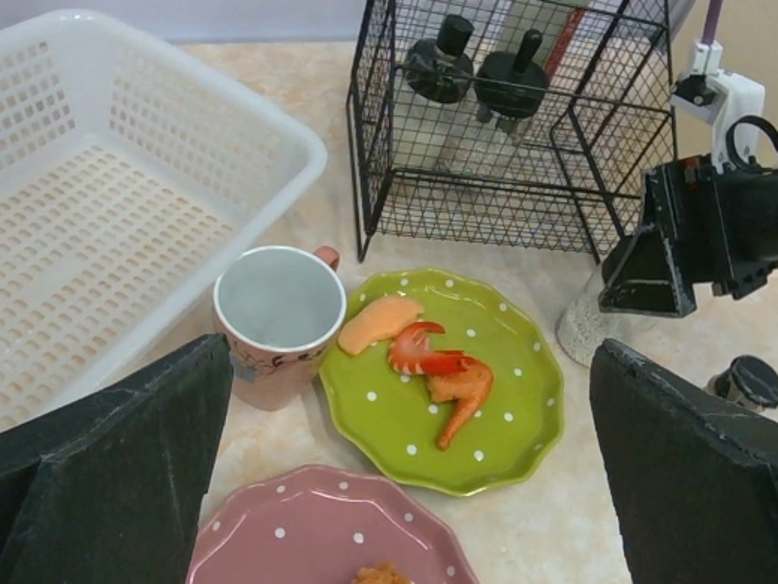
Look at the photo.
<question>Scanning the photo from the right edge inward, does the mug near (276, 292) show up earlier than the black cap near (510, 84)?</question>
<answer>No.</answer>
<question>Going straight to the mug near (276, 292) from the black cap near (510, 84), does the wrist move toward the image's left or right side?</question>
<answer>Left.</answer>
